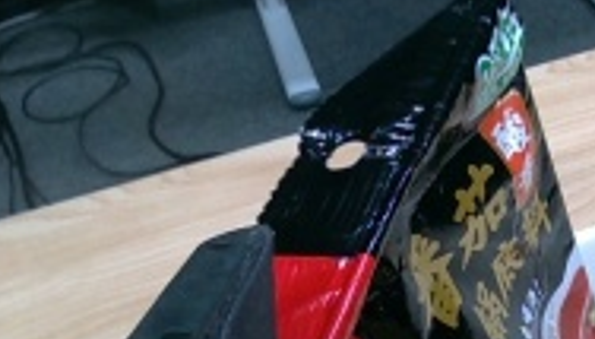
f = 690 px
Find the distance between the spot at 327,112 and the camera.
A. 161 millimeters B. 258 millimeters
A. 161 millimeters

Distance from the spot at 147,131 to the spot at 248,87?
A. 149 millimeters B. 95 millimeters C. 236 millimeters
C. 236 millimeters

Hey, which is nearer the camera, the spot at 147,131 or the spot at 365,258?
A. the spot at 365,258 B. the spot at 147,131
A. the spot at 365,258

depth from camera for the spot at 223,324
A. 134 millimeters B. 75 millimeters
B. 75 millimeters

